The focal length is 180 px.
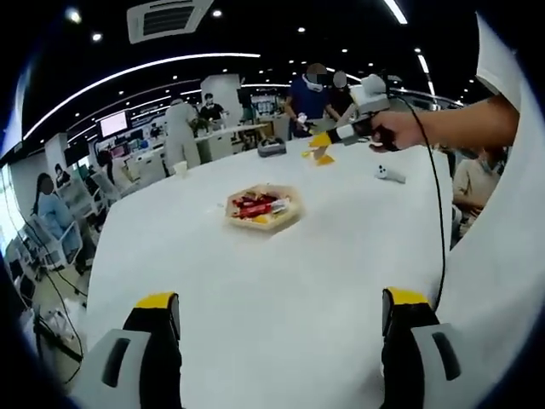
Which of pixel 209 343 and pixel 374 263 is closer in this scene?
pixel 209 343

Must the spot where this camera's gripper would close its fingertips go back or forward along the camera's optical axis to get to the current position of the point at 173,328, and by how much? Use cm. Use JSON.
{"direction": "back", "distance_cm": 5.8}

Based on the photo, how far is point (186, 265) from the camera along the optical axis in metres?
0.332

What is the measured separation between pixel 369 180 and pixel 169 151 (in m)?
2.208

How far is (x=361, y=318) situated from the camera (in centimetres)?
21.0

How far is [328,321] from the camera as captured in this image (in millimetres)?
217

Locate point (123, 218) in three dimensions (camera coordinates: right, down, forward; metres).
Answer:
(-0.621, 0.037, 0.534)

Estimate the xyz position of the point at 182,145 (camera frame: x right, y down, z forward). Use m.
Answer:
(-1.197, -0.809, 1.955)

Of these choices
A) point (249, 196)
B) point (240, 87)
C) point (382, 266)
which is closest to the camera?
point (382, 266)

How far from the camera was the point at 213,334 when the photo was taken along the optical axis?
20.8cm

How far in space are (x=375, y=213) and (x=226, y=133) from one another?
9.138 ft

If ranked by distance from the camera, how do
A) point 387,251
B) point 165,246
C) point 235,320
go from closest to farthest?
point 235,320 < point 387,251 < point 165,246

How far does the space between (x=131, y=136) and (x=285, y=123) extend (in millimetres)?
4845

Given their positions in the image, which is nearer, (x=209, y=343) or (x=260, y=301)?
(x=209, y=343)

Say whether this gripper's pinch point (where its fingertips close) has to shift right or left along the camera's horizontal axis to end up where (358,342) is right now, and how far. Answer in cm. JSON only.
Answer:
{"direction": "right", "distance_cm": 11.3}

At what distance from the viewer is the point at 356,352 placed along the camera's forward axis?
0.166 m

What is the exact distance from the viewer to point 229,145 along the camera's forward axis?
2.786 meters

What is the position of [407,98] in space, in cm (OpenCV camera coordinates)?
(422.5, -360.2, 386.9)

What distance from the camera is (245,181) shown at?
0.697 m

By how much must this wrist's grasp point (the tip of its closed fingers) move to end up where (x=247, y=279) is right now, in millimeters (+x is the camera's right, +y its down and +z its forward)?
(-51, 73, 176)

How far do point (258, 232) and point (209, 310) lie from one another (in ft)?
0.703

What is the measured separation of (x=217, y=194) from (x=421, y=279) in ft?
2.087

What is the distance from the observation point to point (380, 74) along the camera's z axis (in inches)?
51.48

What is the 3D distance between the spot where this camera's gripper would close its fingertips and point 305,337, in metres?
0.152

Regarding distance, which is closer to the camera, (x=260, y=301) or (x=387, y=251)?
(x=260, y=301)

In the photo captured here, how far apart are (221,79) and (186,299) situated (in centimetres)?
620.2

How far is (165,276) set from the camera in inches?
11.97
